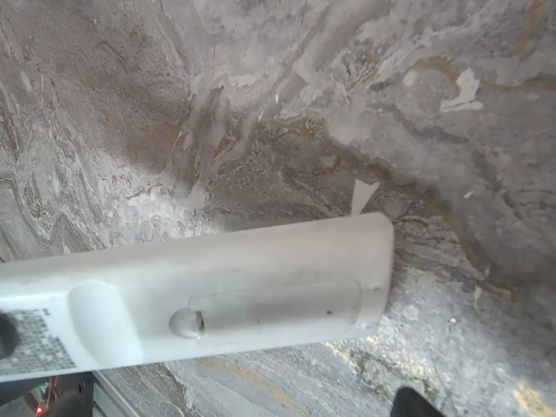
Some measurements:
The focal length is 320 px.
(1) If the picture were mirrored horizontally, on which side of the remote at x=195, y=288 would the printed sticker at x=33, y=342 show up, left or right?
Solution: right
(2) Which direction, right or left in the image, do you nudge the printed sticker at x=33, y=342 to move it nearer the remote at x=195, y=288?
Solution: right
